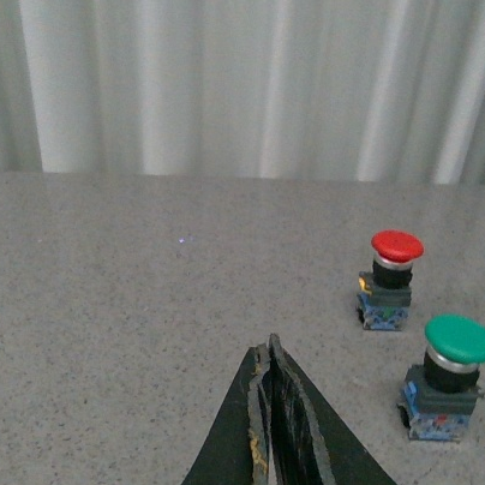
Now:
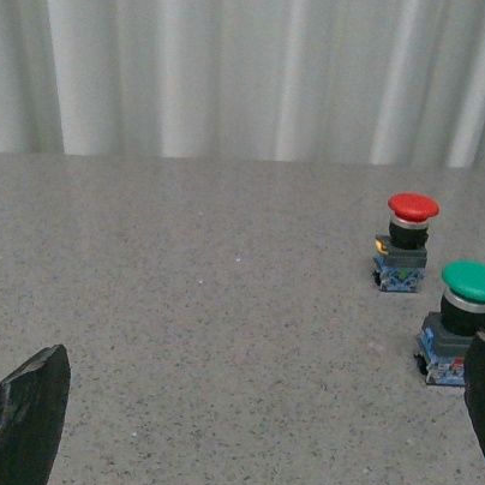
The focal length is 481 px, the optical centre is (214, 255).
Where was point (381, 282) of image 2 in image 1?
[364, 321]
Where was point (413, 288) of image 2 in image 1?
[397, 327]
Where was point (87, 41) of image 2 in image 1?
[63, 57]
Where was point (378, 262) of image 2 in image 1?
[362, 299]
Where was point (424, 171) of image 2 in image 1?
[410, 187]
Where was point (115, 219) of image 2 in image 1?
[93, 247]
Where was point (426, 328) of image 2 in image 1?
[409, 381]
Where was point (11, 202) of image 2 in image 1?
out of view
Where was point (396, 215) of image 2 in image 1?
[380, 255]
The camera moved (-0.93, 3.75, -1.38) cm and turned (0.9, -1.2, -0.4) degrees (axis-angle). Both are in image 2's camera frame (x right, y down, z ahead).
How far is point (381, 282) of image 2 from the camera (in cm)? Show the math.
Same point in image 1: (364, 321)
Lens distortion: small
Corrected for the turn = (364, 321) rotated by (-0.9, 1.2, 0.4) degrees = (375, 330)
Shift in y = 330 - 282 = 48 px
Pixels from centre = 330 - 255 = 75 px
Depth = (focal length · move down - pixels from centre · move ahead) / shift = (481 · 3.75 - 75 · (-1.38)) / 48 = (1803.75 - (-103.5)) / 48 = 1907.25 / 48 = 39.7 cm
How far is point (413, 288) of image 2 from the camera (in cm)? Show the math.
Same point in image 1: (397, 327)
Lens distortion: small
Corrected for the turn = (397, 327) rotated by (-0.9, 1.2, 0.4) degrees = (409, 337)
Shift in y = 337 - 288 = 49 px
Pixels from centre = 337 - 255 = 82 px
Depth = (focal length · move down - pixels from centre · move ahead) / shift = (481 · 3.75 - 82 · (-1.38)) / 49 = (1803.75 - (-113.16)) / 49 = 1916.91 / 49 = 39.1 cm
